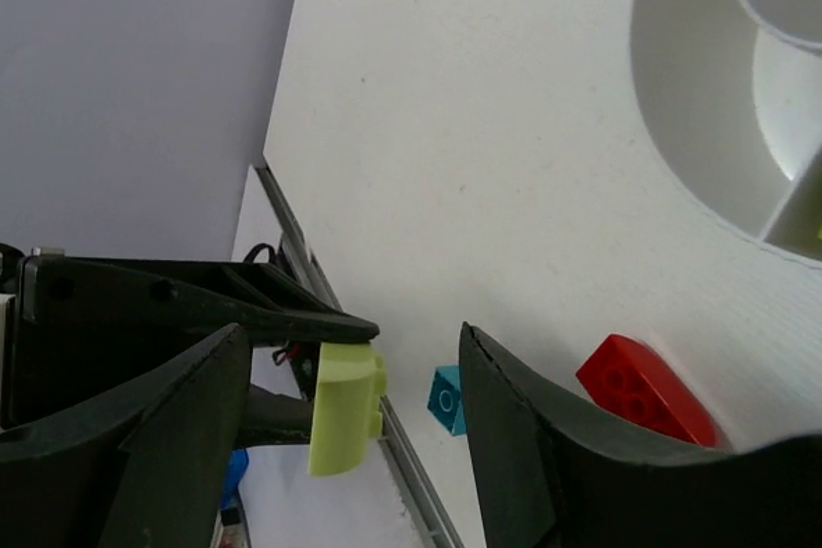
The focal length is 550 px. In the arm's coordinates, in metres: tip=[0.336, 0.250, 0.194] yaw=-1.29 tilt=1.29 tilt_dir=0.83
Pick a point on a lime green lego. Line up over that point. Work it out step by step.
Lime green lego: at (351, 387)
Where the gripper would land: (718, 329)
Error right in the image ≈ -0.019 m
Error up in the image ≈ -0.018 m
Image right, in the arm's axes = (cos(yaw), sin(yaw)) = (cos(-1.29), sin(-1.29)) = (0.277, -0.961)
Image up, in the arm's axes = (-sin(yaw), cos(yaw)) = (0.961, 0.277)
Move = error right · image right + error up · image up = -0.019 · (0.277, -0.961) + (-0.018) · (0.961, 0.277) = (-0.023, 0.013) m
Goal = tip + move = (0.336, 0.250) + (-0.023, 0.013) = (0.313, 0.263) m
Distance to move = √((-0.023)² + 0.013²) = 0.026 m
Lined up before the move (within 0.02 m)? 0.026 ≥ 0.02, so no
